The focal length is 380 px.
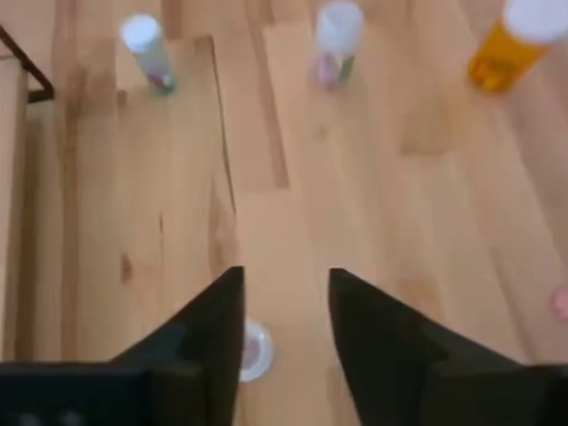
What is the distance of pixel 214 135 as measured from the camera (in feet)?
1.003

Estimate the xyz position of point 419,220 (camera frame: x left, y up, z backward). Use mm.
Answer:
(-98, -6, -289)

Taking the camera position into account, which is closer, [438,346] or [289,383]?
[438,346]

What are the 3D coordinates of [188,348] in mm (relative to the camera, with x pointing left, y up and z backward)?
(15, -22, -61)

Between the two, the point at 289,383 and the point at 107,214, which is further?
the point at 107,214

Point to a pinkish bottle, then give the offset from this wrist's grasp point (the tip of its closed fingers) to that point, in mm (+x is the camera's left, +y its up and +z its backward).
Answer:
[255,353], offset (21, -74, -145)

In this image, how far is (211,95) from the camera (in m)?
0.317

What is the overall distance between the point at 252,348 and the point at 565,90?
32.1cm

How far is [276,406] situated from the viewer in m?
0.246

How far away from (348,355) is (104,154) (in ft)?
0.897

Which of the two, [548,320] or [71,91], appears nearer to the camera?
[548,320]

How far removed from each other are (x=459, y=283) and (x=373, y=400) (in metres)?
0.224

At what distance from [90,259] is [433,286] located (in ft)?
0.808

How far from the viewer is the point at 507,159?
307mm

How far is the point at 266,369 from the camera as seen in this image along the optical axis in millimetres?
252

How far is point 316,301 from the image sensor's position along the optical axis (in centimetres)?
26.8

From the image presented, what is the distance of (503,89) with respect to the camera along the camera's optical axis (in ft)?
1.051

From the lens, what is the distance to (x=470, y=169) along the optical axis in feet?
0.995
